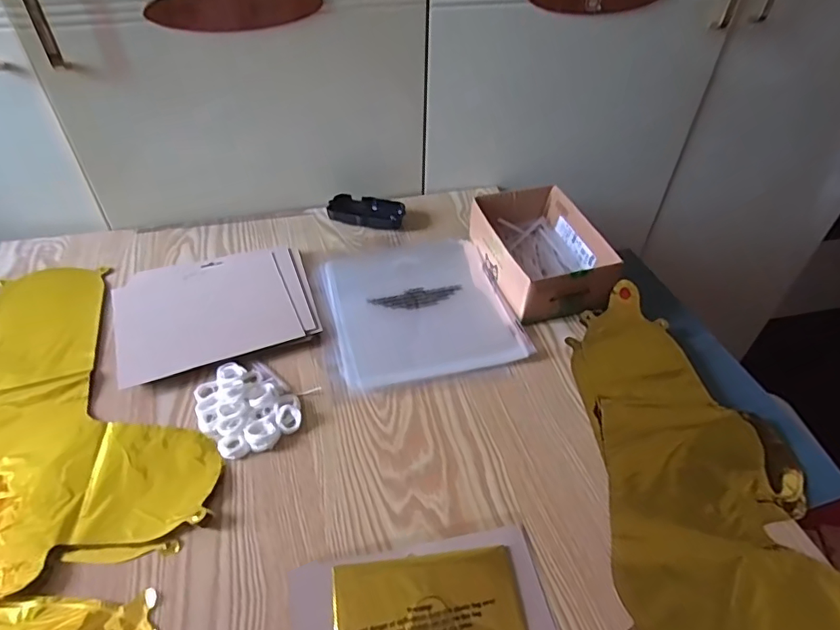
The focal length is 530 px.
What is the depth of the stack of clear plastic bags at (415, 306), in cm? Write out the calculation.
Edge pixels: (341, 370), (528, 334)
Real size ≈ 23.2 cm
Size in pixels = √((528 - 341)² + (370 - 334)²) = 190 px
Depth = focal length × real size / size in pixels = 530 × 23.2 / 190 = 64.7 cm
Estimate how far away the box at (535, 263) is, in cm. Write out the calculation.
Edge pixels: (507, 191), (579, 312)
Real size ≈ 17.9 cm
Size in pixels = √((579 - 507)² + (312 - 191)²) = 141 px
Depth = focal length × real size / size in pixels = 530 × 17.9 / 141 = 67.3 cm
